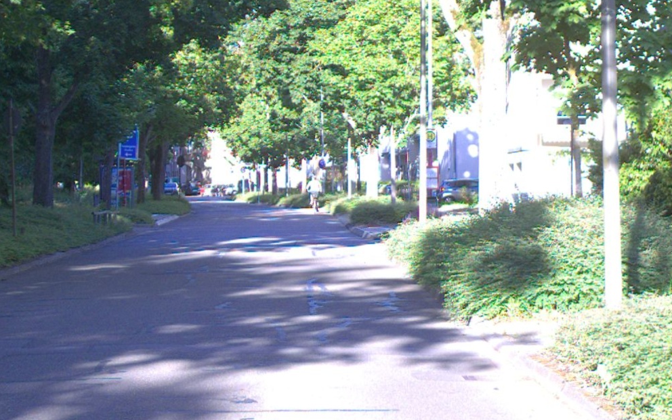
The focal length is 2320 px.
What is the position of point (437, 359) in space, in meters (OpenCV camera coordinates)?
(0.89, 1.31, 20.49)

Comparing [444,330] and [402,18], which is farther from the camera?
[402,18]

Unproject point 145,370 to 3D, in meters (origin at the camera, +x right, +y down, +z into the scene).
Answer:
(-1.54, 1.29, 18.77)

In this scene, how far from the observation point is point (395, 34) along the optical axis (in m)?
79.8

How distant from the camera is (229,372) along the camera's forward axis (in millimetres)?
18853

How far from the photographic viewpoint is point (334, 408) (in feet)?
52.8

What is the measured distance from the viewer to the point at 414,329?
79.4 feet

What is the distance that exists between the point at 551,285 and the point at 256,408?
9.41m

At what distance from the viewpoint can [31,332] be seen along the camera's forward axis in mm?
23610

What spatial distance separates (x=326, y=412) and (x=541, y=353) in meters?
4.35

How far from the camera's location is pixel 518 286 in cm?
2517

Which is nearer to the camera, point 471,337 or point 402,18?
point 471,337

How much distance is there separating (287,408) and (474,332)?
7.89 m

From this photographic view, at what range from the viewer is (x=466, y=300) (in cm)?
2828

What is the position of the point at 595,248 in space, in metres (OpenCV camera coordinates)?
(2.85, 0.42, 25.40)

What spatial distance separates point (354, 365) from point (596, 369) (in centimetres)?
264

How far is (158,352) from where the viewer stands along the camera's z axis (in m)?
20.3

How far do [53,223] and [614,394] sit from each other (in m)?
31.8

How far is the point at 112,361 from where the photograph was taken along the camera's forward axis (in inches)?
770

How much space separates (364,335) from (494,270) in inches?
125
